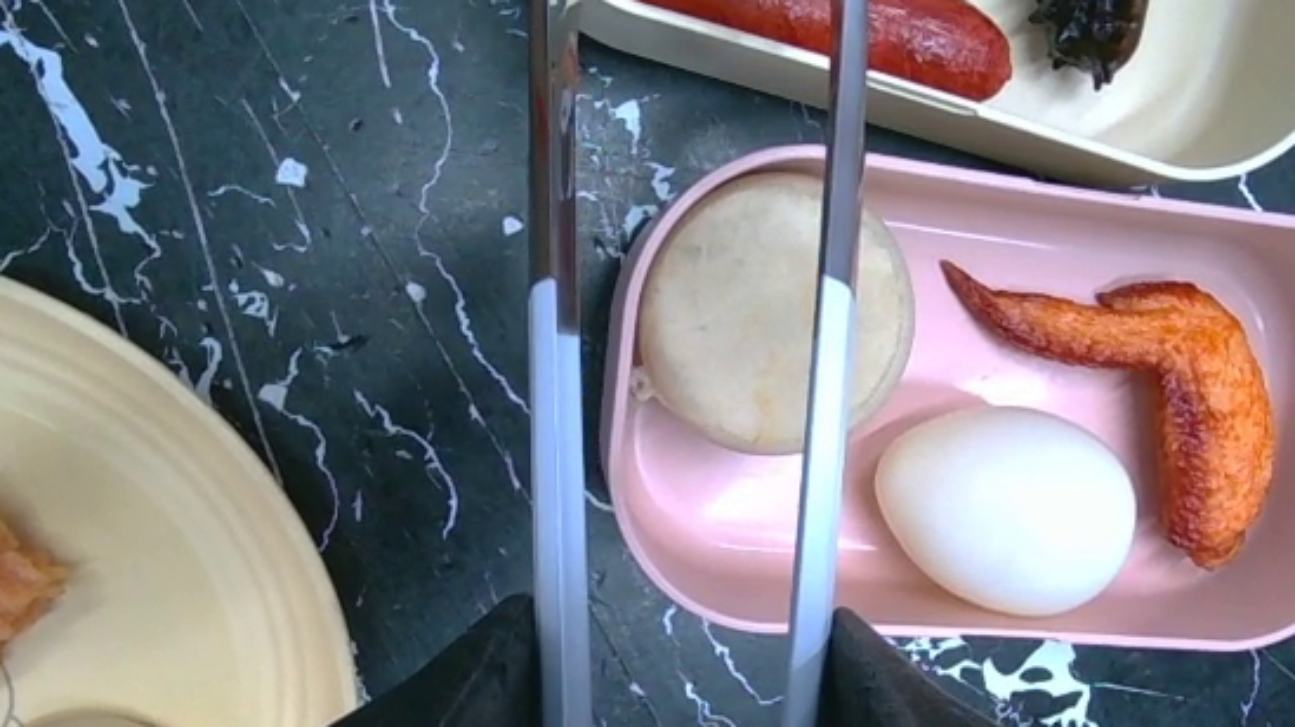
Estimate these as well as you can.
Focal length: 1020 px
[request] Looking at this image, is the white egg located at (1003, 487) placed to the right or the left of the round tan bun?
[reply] right
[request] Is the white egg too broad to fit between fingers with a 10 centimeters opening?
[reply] nope
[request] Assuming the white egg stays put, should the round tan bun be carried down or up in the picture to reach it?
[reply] down
